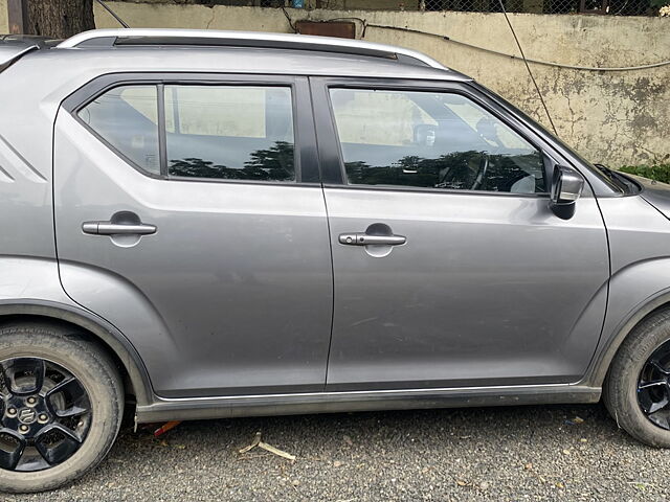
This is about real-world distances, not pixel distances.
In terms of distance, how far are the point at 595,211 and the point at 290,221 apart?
1.38 m

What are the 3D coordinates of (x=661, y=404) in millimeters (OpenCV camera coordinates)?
(1617, 760, 2932)

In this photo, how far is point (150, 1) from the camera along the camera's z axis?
23.9 ft

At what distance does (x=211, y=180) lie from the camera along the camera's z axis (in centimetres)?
251

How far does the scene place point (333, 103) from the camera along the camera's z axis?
262cm

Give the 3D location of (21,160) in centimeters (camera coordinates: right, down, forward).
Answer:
(-125, -36, 236)

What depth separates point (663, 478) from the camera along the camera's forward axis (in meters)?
2.77

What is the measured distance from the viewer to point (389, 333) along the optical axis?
2.63 m

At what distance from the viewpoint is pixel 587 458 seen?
2914 mm

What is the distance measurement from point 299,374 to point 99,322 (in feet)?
2.87

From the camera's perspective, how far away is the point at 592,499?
2.63 metres

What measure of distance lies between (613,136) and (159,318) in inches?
277

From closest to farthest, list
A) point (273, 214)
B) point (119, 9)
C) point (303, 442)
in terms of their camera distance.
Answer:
1. point (273, 214)
2. point (303, 442)
3. point (119, 9)

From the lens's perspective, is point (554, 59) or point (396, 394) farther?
point (554, 59)

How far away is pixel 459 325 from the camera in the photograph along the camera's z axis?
8.71ft

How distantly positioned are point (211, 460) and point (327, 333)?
0.90m

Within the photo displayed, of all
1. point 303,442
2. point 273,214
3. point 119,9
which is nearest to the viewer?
point 273,214

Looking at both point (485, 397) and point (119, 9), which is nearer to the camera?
point (485, 397)

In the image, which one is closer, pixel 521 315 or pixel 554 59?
pixel 521 315

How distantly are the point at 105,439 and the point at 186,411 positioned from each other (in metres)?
0.38

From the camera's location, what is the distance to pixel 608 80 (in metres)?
7.53

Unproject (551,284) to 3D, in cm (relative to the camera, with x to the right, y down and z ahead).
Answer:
(96, 15, 264)

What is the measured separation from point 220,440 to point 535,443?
161 centimetres
